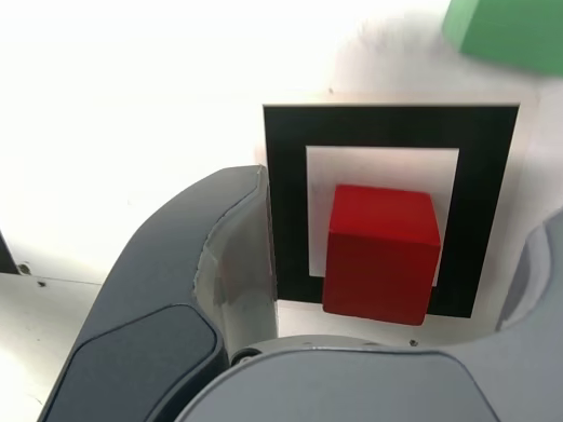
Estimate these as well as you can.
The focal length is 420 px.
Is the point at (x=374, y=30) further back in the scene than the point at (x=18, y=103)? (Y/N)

N.

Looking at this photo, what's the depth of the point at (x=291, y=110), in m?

0.176

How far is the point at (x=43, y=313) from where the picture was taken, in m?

0.278

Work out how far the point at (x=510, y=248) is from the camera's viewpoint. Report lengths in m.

0.189

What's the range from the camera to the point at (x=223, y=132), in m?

0.187

